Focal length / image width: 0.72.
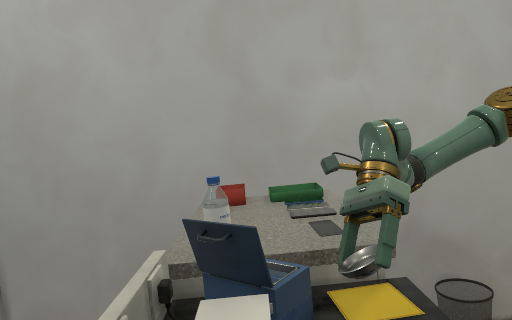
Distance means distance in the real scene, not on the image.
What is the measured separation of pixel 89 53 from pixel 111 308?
1651 millimetres

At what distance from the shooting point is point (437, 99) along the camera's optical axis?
1935 mm

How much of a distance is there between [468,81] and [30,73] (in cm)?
227.0

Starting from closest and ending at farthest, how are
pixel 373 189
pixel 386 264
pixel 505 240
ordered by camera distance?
pixel 386 264 → pixel 373 189 → pixel 505 240

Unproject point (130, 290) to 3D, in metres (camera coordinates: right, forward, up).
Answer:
(-0.220, 0.649, -0.229)

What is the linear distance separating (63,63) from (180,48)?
0.607 meters

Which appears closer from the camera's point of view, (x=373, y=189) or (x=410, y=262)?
(x=373, y=189)

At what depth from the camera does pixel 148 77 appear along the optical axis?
1.911 metres

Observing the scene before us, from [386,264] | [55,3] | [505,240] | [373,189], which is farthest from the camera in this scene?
[505,240]

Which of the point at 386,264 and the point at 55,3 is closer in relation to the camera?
the point at 386,264

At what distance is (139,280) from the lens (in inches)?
27.21

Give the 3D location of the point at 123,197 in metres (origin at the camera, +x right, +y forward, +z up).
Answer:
(-0.703, 1.961, -0.199)

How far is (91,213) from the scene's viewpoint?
6.450 feet

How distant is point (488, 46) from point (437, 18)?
305mm

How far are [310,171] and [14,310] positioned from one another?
1.769 meters

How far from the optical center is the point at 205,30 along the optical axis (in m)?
1.894

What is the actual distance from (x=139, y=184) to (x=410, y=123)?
1464 mm

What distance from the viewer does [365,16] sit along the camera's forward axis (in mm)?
1896

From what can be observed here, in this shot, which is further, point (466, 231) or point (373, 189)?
point (466, 231)

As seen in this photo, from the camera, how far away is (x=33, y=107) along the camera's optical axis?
75.48 inches

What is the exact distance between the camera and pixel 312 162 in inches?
76.98

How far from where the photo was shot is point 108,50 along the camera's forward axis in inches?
74.70

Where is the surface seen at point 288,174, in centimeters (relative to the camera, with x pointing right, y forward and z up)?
(17.2, 195.9, -7.7)
